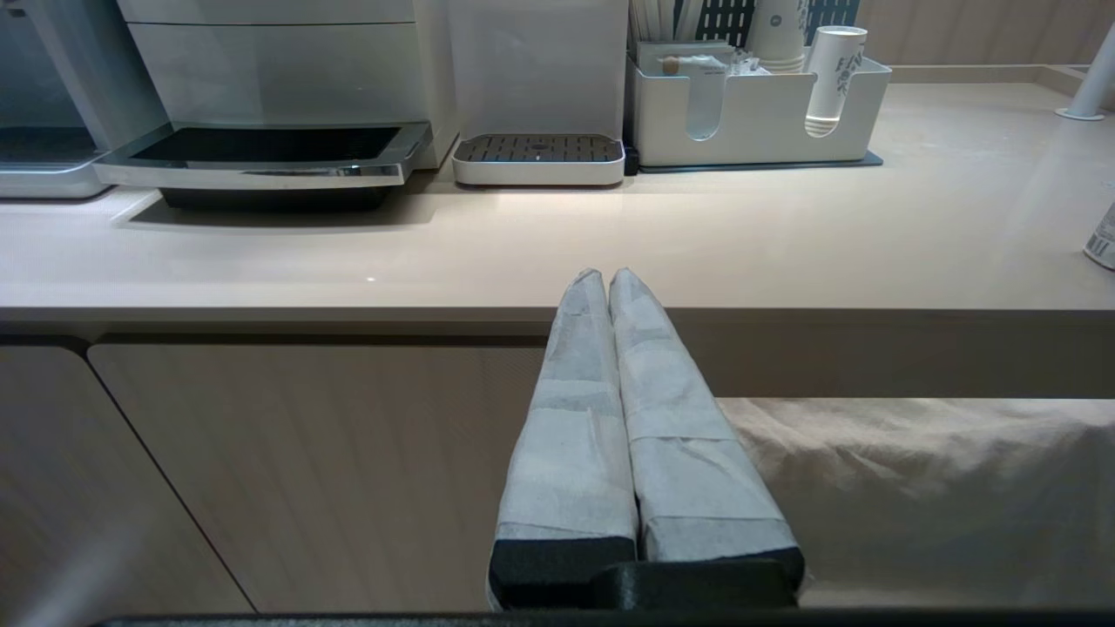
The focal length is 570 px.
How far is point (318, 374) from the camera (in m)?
0.48
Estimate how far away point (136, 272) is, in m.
0.49
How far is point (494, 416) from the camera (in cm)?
50.5
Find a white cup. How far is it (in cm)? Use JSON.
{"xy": [776, 37], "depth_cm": 65.0}
